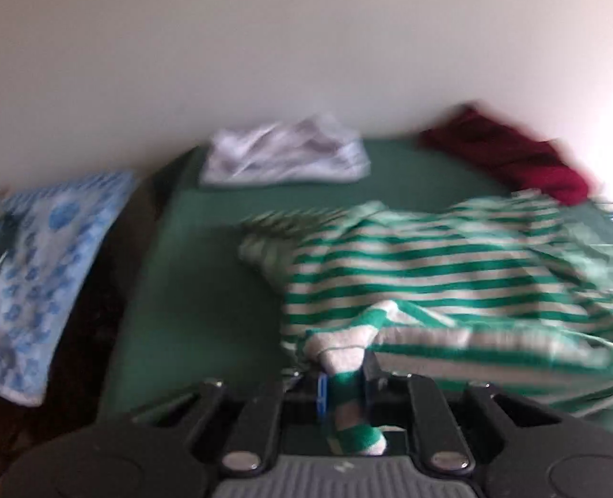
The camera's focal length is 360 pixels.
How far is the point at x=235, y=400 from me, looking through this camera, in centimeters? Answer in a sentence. The depth of the point at x=235, y=400 is 8.5 centimeters.
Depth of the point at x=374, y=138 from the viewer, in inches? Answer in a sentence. From the lens, the point at x=374, y=138 is about 26.1 inches away.
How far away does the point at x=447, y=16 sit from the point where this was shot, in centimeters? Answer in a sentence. Measured from the camera, the point at x=447, y=16 is 51.1 centimeters away.
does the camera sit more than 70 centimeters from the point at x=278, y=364 No
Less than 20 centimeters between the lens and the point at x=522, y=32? No
